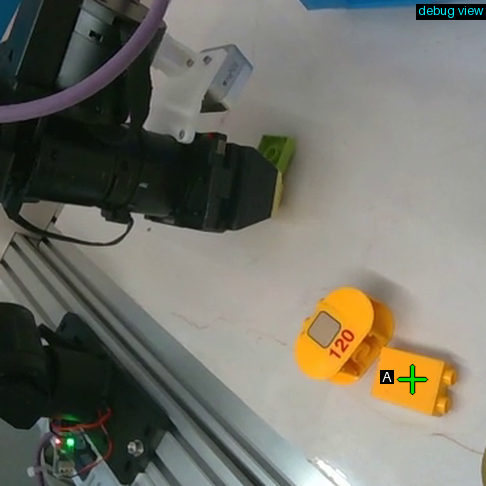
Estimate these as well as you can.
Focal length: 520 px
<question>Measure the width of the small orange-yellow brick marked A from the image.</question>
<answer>Probably around 4.2 cm.</answer>
